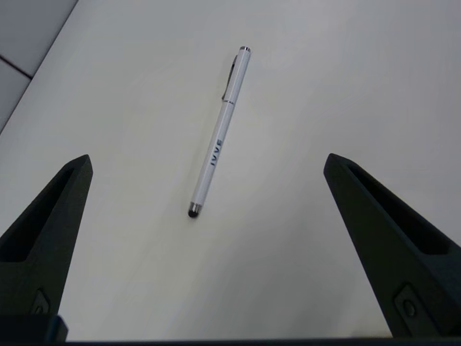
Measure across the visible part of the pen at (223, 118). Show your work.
Physical size ≈ 14.2 cm
Endpoints: (193, 218), (245, 47)
Size in the image = √((245 − 193)² + (218 − 47)²) = 179 px
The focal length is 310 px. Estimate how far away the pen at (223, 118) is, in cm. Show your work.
Distance from the camera = focal length × physical size ÷ size in the image = 310 × 14.2 ÷ 179 = 24.6 cm
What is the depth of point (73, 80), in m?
0.28
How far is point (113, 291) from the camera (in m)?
0.24
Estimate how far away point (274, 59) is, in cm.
25.0
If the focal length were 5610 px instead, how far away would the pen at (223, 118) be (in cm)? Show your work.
Distance from the camera = focal length × physical size ÷ size in the image = 5610 × 14.2 ÷ 179 = 445.0 cm
